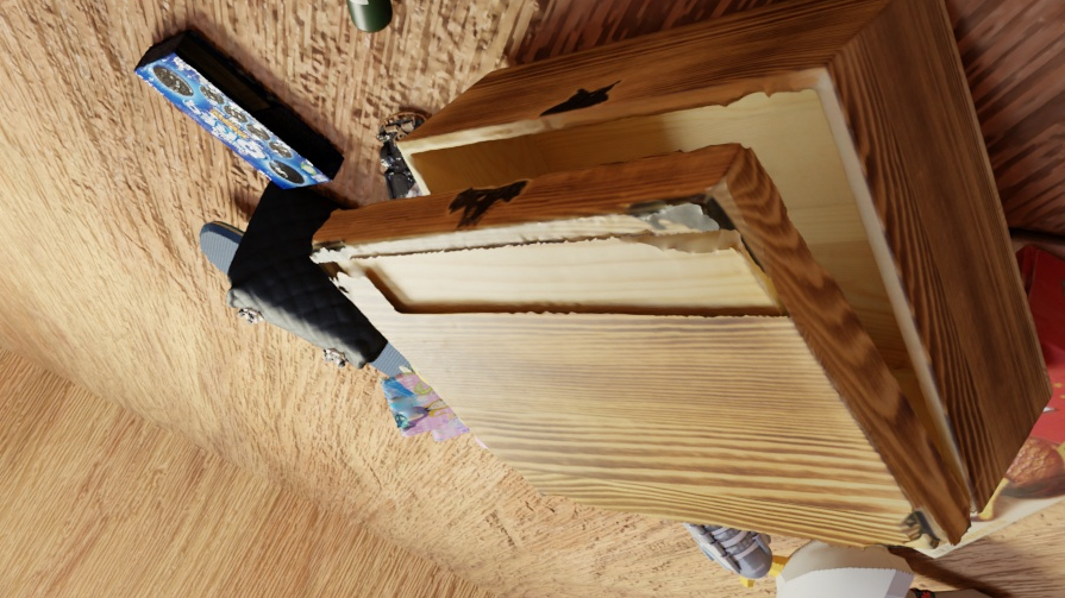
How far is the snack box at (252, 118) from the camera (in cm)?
82.8
